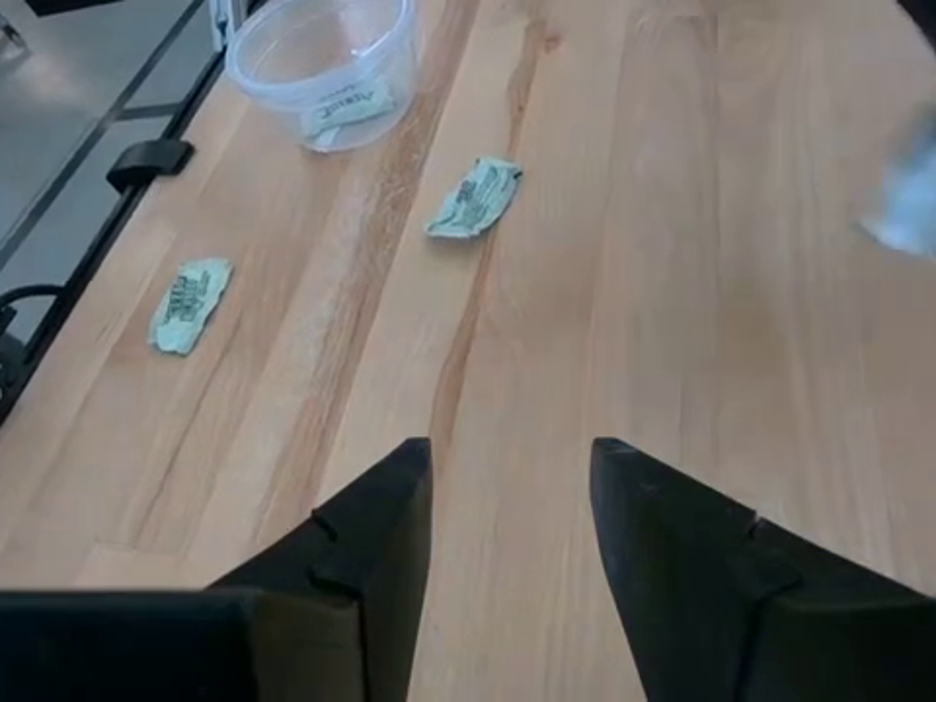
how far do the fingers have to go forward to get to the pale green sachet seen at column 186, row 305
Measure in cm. 20.4 cm.
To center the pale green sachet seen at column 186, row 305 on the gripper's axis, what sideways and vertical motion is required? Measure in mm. Left: 141 mm, down: 31 mm.
